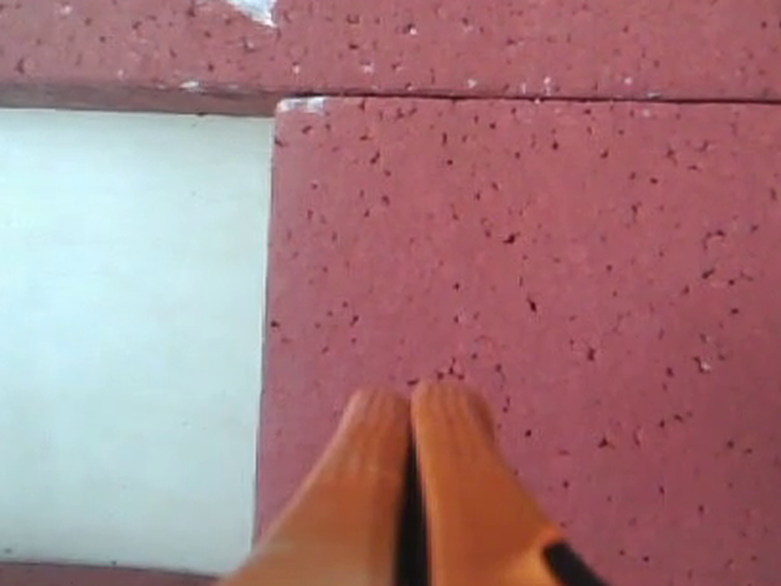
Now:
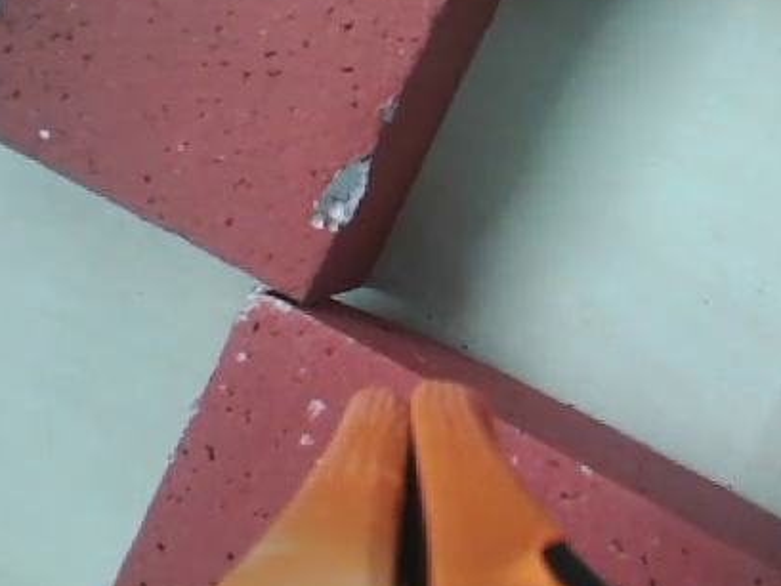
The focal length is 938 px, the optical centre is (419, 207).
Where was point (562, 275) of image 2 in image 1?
[65, 452]
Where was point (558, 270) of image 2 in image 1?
[61, 448]
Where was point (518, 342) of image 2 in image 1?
[52, 527]
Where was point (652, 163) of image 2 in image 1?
[99, 324]
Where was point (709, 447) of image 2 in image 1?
[235, 549]
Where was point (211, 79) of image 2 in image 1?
out of view
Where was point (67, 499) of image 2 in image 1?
out of view
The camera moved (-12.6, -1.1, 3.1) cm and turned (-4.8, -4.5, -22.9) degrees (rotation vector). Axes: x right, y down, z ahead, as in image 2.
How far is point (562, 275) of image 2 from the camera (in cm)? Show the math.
Same point in image 1: (65, 452)
Lens distortion: small
Without the rotation = (65, 452) rotated by (4.8, 4.5, 22.9) degrees = (100, 230)
Disparity in x = 100 − 562 = -462 px
Pixels from centre = 100 − 419 = -319 px
Depth = (focal length × move right − pixels from centre × move ahead) / disparity = (938 × (-12.6) − (-319) × 3.1) / (-462) = (-11818.8 − (-988.9)) / (-462) = -10829.9 / (-462) = 23.4 cm
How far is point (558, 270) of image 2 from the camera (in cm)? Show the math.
Same point in image 1: (61, 448)
Lens distortion: small
Without the rotation = (61, 448) rotated by (4.8, 4.5, 22.9) degrees = (98, 225)
Disparity in x = 98 − 558 = -460 px
Pixels from centre = 98 − 419 = -321 px
Depth = (focal length × move right − pixels from centre × move ahead) / disparity = (938 × (-12.6) − (-321) × 3.1) / (-460) = (-11818.8 − (-995.1)) / (-460) = -10823.7 / (-460) = 23.5 cm
